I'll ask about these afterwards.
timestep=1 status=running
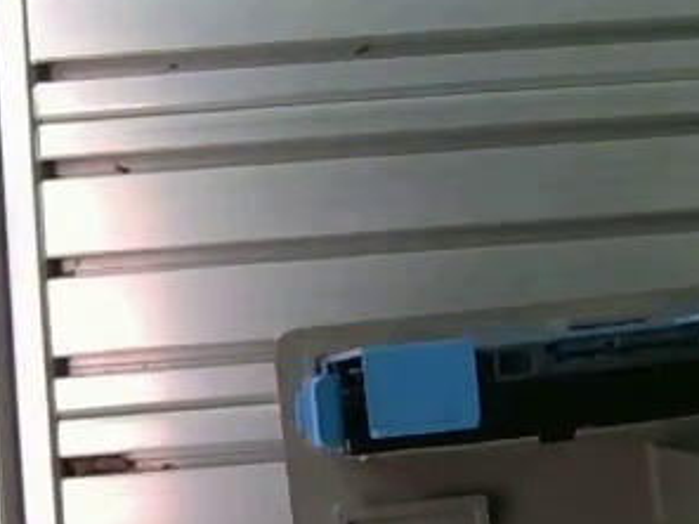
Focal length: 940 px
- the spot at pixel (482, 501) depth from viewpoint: 35 cm
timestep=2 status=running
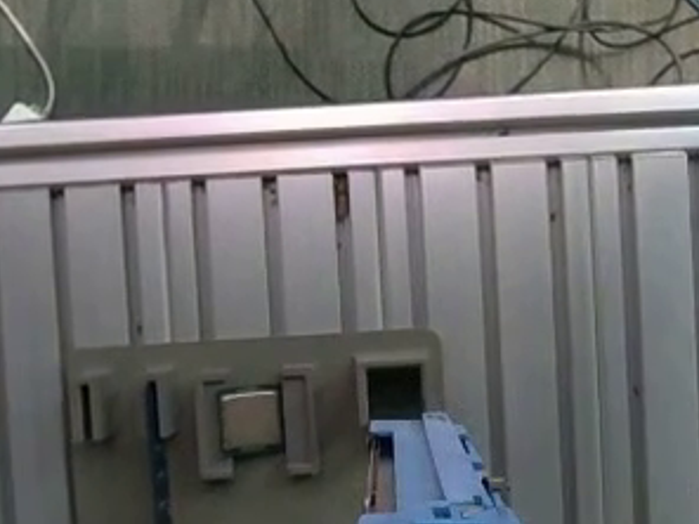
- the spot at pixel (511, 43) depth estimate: 139 cm
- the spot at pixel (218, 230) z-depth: 53 cm
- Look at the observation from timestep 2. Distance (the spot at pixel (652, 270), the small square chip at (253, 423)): 24 cm
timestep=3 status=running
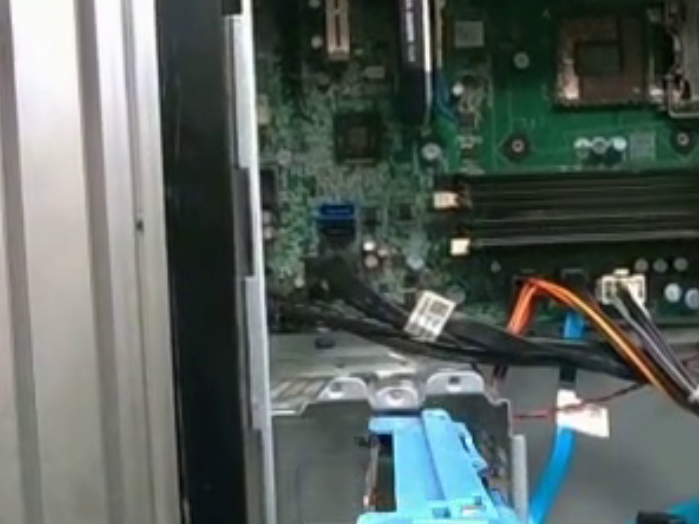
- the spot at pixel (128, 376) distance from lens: 45 cm
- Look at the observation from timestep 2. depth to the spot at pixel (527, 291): 53 cm
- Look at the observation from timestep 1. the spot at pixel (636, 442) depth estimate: 36 cm
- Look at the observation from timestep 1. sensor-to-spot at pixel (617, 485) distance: 36 cm
